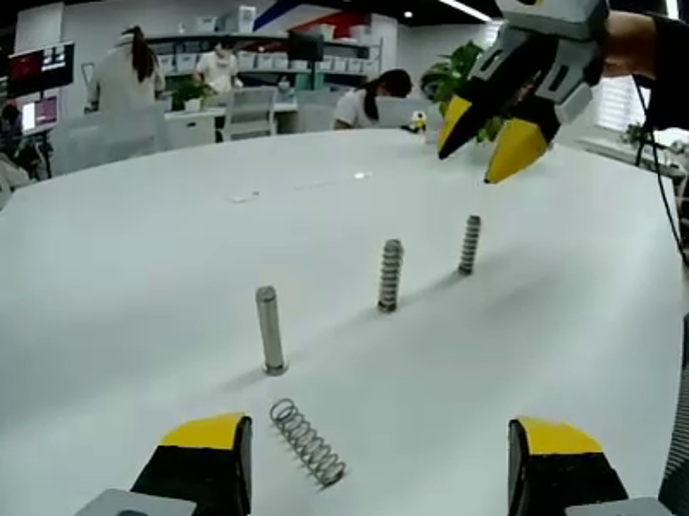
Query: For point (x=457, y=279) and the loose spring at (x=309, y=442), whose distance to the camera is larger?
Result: Point (x=457, y=279)
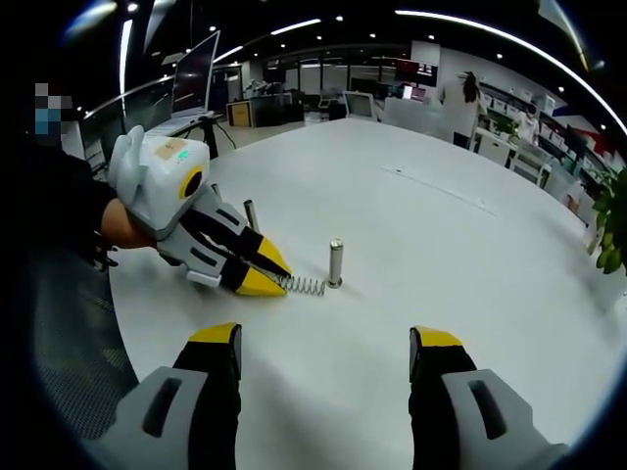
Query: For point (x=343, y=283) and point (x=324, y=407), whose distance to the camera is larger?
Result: Point (x=343, y=283)
